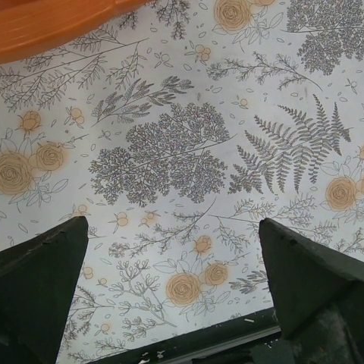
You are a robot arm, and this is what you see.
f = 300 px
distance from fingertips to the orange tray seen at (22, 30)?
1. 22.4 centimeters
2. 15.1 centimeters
2. 15.1 centimeters
